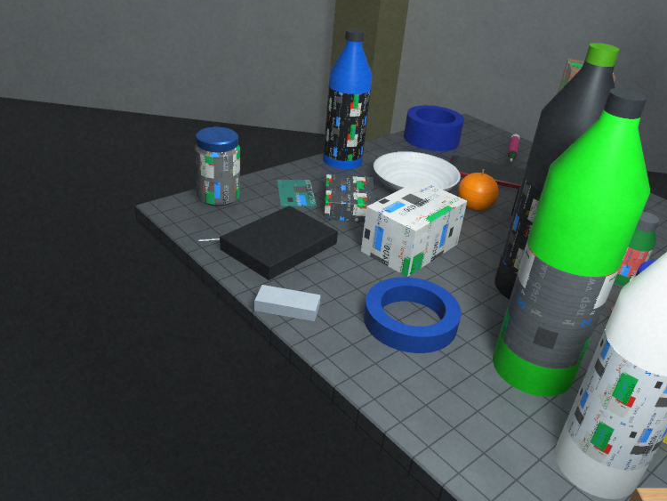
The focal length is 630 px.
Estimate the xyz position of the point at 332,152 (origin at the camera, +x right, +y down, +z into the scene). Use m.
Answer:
(-0.002, -0.165, 1.065)

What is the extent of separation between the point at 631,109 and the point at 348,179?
0.510 meters

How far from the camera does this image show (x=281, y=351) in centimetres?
71.3

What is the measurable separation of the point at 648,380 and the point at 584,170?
0.180m

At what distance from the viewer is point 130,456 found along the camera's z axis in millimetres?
1594

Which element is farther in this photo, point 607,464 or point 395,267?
point 395,267

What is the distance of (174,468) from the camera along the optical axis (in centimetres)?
157.4

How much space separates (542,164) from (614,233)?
174mm

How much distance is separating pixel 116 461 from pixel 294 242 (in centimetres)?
104.2

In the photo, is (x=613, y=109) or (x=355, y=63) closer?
(x=613, y=109)

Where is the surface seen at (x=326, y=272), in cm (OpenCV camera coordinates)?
(-0.9, 2.9, 81.6)

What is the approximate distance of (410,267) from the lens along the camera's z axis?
2.677ft

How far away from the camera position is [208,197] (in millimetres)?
921

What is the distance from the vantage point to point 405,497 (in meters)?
1.557

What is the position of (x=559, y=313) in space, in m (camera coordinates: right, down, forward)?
(0.216, 0.060, 0.603)

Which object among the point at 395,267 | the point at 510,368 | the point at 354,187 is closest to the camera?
the point at 510,368

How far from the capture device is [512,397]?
0.656m

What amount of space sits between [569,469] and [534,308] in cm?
15.0

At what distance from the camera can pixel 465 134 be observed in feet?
4.102

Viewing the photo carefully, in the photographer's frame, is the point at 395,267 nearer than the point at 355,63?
Yes

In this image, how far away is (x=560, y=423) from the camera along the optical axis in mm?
632

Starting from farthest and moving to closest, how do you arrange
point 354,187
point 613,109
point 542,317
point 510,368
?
point 354,187
point 510,368
point 542,317
point 613,109

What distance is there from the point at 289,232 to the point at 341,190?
0.135 metres
